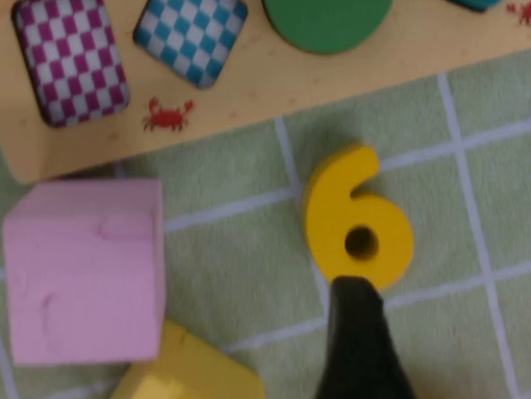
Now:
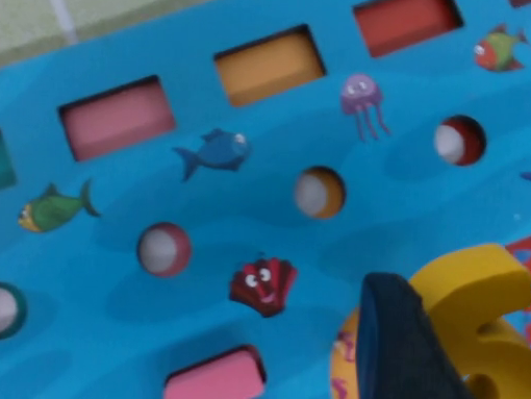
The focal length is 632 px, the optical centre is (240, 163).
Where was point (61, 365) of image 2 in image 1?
out of view
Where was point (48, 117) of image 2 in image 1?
out of view
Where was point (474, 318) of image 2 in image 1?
moved
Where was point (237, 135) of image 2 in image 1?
out of view
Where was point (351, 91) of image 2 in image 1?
out of view
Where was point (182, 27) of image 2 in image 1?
out of view
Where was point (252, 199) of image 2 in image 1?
out of view
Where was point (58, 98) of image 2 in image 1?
out of view
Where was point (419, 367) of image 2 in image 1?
on the gripper
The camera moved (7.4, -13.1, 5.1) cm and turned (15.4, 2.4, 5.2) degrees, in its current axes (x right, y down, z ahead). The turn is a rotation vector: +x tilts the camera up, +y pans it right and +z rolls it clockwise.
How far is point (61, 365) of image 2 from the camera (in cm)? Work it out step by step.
Match in image 1: out of view, so can't triangulate
Depth: about 14.1 cm
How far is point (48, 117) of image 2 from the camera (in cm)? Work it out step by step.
Match in image 1: out of view, so can't triangulate
Depth: about 14.9 cm
